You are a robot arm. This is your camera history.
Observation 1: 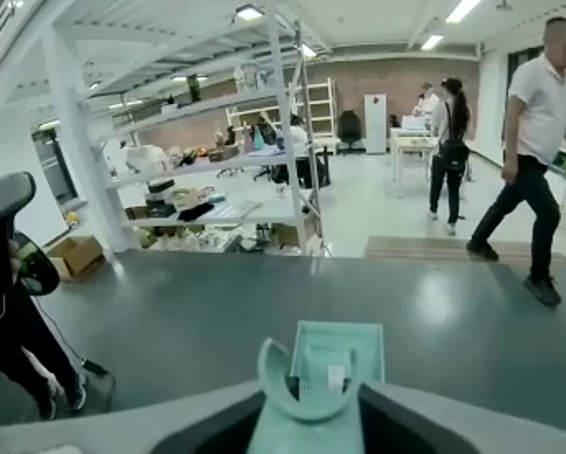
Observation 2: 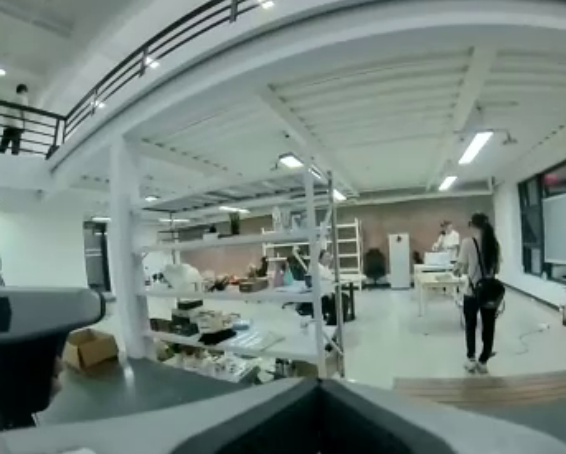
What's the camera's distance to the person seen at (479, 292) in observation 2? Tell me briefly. About 182 cm from the camera.
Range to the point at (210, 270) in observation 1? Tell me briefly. The camera is 192 cm from the point at (210, 270) in observation 1.
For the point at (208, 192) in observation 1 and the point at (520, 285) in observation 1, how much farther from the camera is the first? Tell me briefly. 141 cm more distance.
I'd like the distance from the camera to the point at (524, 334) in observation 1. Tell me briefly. Roughly 83 cm from the viewpoint.
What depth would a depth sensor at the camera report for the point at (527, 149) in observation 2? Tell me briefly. The depth is 315 cm.
